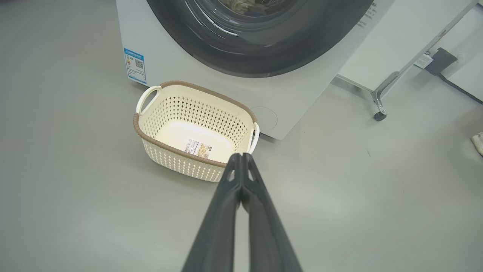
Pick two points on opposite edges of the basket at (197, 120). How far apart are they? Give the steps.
Actual span ≈ 24.4 cm
Endpoints: (178, 172), (209, 90)
Span in pixels = sqrt((209 - 178)^2 + (172 - 90)^2) = 88 px
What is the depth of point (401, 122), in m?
1.156
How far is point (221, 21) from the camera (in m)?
0.436
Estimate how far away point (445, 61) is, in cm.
239.1
